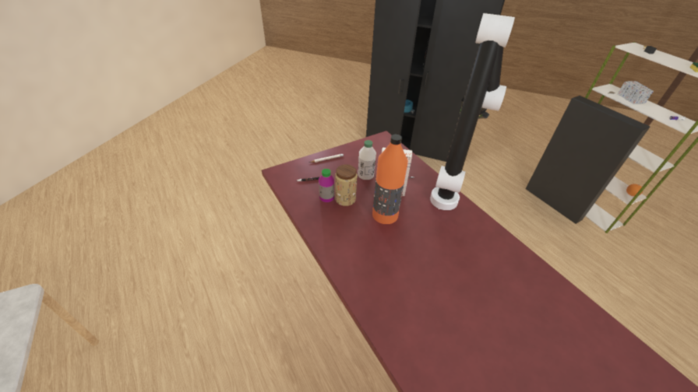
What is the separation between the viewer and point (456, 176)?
3.605 feet

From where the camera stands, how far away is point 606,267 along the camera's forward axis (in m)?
1.931

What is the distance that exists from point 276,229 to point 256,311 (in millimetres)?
540

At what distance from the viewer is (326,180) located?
1128mm

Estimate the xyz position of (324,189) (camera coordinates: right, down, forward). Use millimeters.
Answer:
(-83, -23, 1147)

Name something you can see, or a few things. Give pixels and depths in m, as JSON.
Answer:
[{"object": "bottle", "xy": [326, 186], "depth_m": 1.137}]

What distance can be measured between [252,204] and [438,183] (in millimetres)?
1453

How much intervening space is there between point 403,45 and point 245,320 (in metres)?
1.778

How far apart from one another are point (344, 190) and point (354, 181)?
4.6 cm

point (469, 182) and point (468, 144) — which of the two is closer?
point (468, 144)

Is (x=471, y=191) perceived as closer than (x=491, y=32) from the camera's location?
No

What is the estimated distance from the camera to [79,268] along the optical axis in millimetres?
1832

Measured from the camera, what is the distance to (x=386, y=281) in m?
0.958

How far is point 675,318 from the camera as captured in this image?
1708 millimetres

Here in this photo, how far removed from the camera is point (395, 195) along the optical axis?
40.69 inches

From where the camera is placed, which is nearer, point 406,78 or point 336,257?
point 336,257

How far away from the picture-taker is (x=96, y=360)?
1.489m

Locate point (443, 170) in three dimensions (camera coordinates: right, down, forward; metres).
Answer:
(0.312, -0.084, 1.112)
